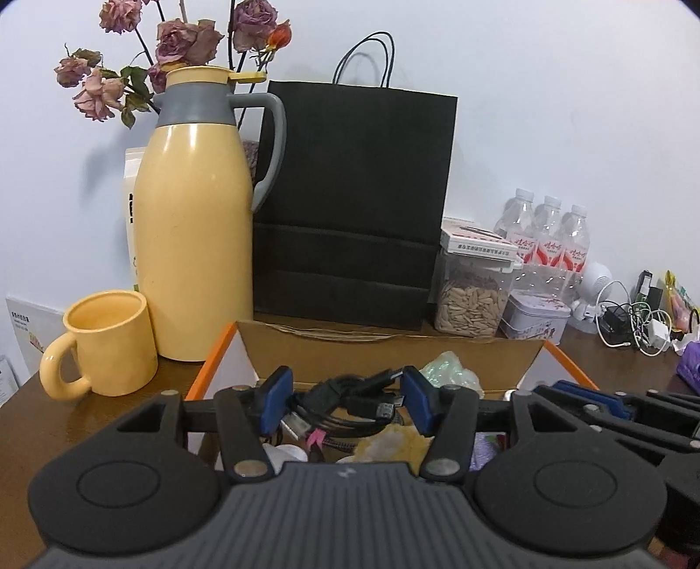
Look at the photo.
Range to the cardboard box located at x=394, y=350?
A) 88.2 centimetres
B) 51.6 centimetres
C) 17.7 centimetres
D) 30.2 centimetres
D)
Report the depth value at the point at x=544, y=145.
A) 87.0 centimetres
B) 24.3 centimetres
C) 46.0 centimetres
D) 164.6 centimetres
C)
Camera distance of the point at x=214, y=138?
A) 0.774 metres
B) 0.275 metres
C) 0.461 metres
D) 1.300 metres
B)
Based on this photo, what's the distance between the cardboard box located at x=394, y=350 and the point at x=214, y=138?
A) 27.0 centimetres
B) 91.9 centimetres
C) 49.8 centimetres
A)
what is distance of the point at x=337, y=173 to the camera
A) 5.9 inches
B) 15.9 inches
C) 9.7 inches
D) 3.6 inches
B)
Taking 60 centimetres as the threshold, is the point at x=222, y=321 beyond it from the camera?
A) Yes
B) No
B)
